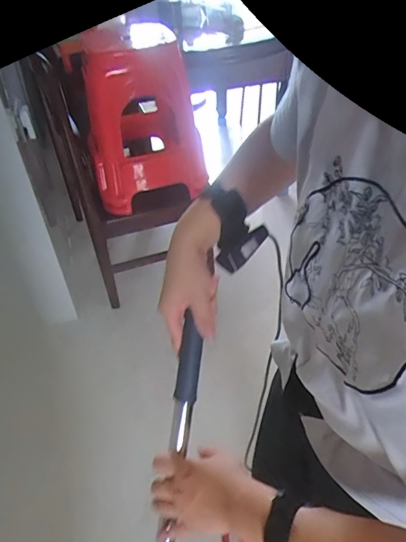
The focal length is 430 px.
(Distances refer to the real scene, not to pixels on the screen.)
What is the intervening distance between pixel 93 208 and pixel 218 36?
44.27 inches

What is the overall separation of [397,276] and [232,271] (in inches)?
11.09

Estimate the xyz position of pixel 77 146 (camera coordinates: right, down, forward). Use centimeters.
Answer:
(-45.1, -44.9, 153.3)

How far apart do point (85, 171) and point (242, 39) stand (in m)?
1.097

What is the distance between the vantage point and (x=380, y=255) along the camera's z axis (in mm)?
246

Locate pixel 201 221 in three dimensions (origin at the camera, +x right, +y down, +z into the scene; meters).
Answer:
(-0.001, -0.054, 0.466)

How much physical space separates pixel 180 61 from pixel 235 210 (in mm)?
1123

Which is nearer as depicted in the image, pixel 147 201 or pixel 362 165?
pixel 362 165

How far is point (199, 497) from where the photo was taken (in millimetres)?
438

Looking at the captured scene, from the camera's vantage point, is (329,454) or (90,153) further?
(90,153)

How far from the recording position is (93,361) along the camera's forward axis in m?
1.794

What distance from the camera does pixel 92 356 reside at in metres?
1.793

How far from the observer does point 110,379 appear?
184.3 centimetres

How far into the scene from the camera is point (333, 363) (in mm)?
313

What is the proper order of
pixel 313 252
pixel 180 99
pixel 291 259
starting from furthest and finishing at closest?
pixel 180 99, pixel 291 259, pixel 313 252

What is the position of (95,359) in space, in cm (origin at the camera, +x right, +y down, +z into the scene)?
(-45.5, 37.4, 180.4)

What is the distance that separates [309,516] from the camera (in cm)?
35.3

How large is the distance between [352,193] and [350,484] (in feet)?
0.922

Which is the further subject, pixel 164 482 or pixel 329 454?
pixel 164 482

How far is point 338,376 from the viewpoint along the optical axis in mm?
311

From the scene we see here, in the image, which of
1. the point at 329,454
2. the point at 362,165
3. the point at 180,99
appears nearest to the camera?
the point at 362,165

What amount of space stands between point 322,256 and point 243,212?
8.25 inches

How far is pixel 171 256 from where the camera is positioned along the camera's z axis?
18.10 inches
